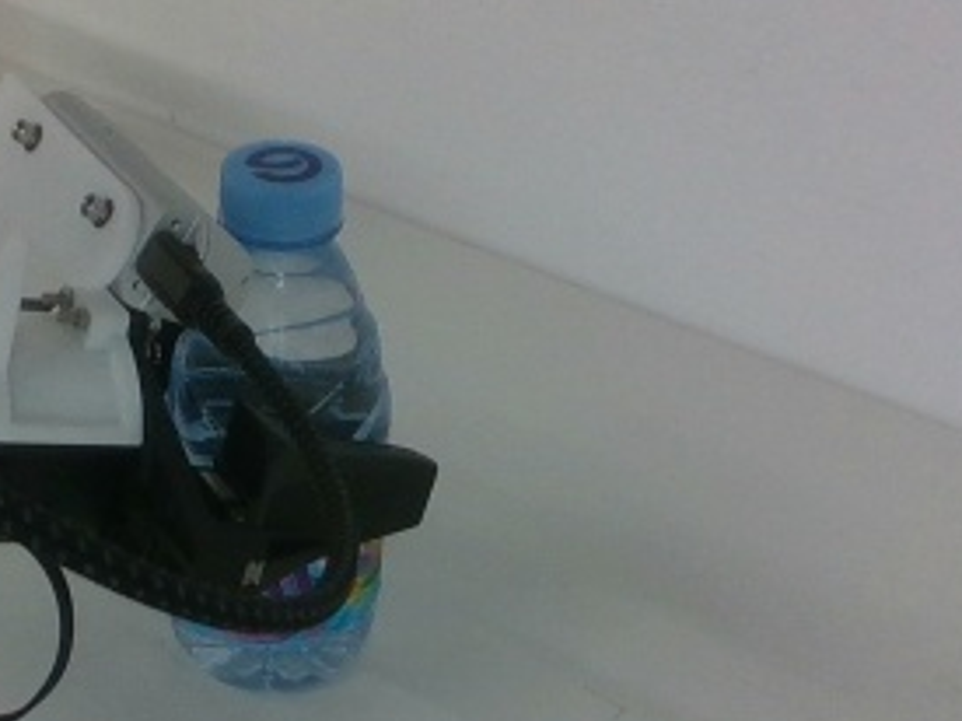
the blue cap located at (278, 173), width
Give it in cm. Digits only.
3.0
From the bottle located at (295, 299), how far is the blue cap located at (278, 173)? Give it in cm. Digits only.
3.2
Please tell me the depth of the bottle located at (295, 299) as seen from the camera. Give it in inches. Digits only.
16.2
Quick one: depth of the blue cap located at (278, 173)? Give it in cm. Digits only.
40.2
